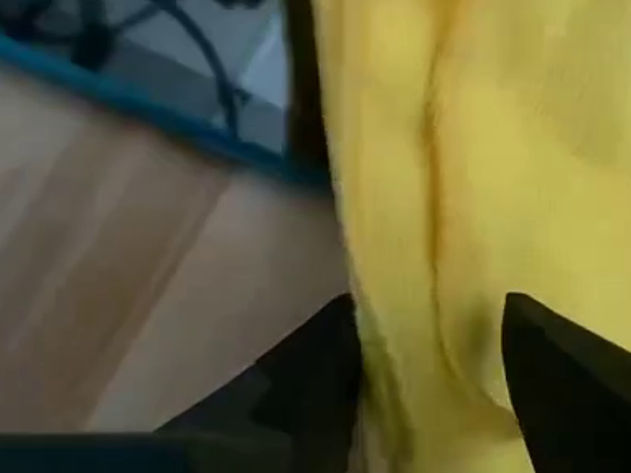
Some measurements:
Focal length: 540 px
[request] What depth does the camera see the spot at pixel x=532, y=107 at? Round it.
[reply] I'd estimate 11 centimeters.
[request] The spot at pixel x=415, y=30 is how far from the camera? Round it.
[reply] It's roughly 11 centimeters from the lens.
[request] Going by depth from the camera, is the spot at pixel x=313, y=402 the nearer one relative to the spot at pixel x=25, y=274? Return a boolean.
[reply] true
